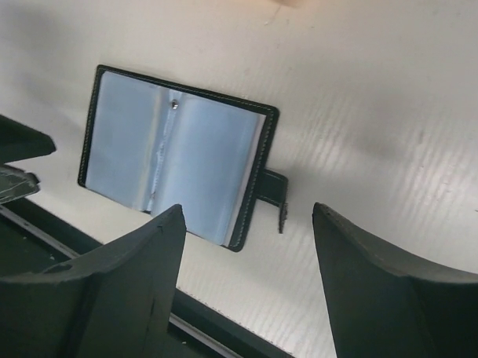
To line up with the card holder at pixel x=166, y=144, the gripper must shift left.
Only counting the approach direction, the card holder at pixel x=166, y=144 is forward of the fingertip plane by 7.5 cm.
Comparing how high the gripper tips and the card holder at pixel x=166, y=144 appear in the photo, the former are lower.
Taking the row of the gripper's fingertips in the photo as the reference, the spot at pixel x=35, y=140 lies above it.
